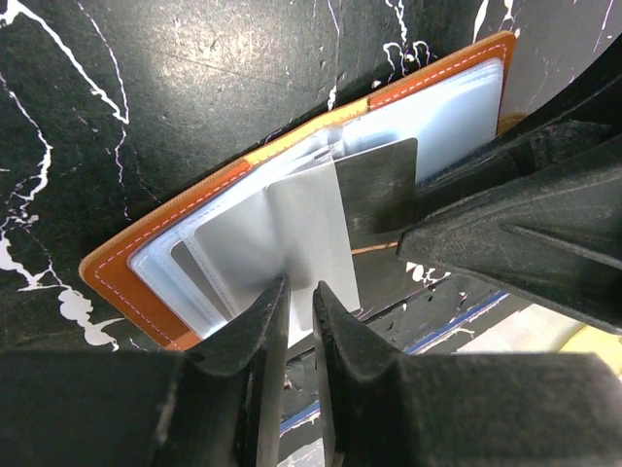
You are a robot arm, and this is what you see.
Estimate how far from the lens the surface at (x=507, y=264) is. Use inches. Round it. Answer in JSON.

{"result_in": 5}

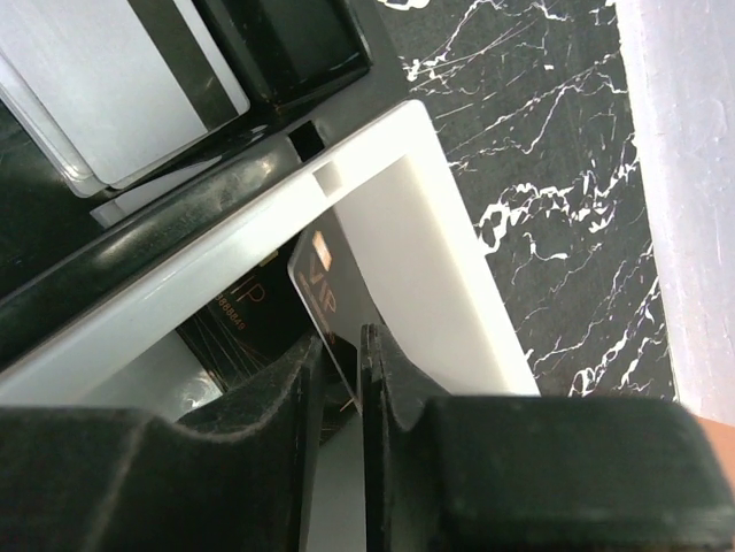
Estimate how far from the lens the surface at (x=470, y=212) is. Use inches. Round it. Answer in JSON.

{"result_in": 10}

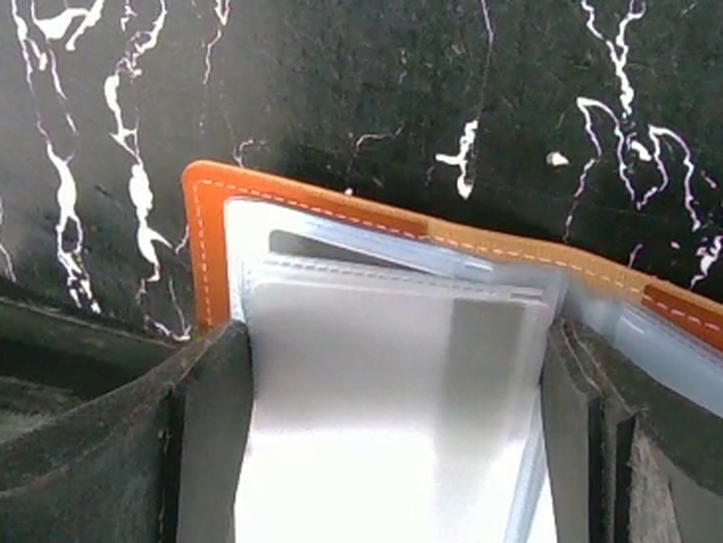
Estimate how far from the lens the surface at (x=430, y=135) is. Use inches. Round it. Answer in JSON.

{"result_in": 6}

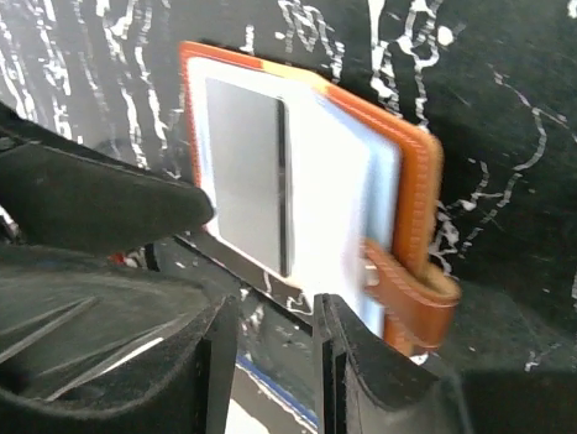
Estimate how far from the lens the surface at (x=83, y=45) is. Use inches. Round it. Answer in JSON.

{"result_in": 13}

